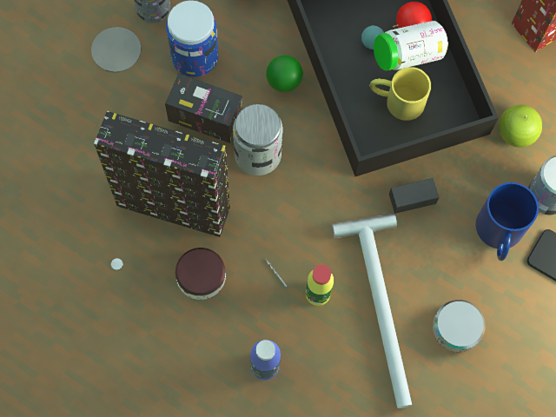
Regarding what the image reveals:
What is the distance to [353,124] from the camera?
2.015 m

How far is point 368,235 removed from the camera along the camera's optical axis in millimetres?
1924

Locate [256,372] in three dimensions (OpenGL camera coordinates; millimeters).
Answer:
(-35, -268, -1823)

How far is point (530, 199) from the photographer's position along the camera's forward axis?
6.186 ft

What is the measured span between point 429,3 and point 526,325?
0.632 m

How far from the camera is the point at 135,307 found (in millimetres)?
1903

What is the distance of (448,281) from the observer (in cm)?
192.7

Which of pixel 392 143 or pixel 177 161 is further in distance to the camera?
pixel 392 143

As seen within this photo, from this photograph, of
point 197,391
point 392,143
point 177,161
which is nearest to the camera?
point 177,161

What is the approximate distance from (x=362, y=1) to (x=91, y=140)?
56.9 centimetres

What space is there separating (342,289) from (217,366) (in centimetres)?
25.1

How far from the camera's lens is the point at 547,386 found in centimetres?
187.1

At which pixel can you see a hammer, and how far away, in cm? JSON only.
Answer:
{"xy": [380, 294], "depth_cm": 189.1}

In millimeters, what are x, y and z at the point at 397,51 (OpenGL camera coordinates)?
(206, 270, -1923)

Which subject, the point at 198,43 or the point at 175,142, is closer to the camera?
the point at 175,142

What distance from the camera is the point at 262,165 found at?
1.933m

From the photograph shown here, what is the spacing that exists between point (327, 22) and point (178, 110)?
347 mm

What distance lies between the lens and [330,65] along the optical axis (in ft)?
6.734

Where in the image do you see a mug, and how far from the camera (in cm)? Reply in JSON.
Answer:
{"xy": [405, 92], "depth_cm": 203.3}
